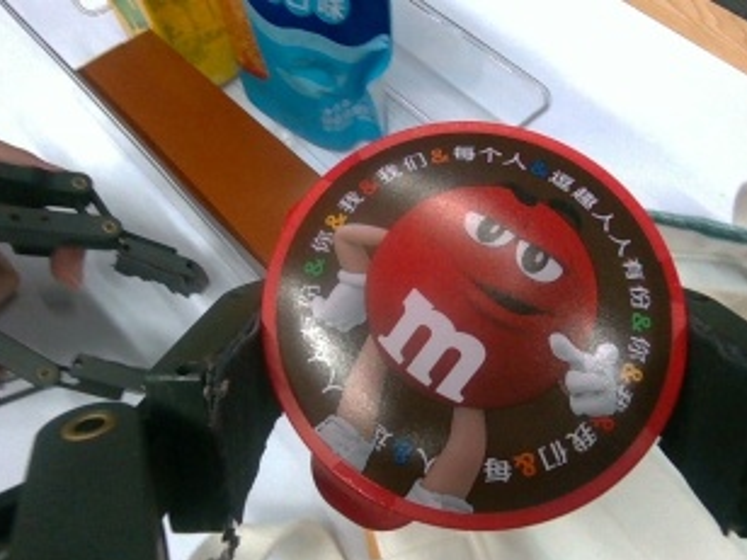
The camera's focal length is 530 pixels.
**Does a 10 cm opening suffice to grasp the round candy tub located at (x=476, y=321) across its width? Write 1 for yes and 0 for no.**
1

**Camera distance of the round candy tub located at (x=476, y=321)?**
83 mm

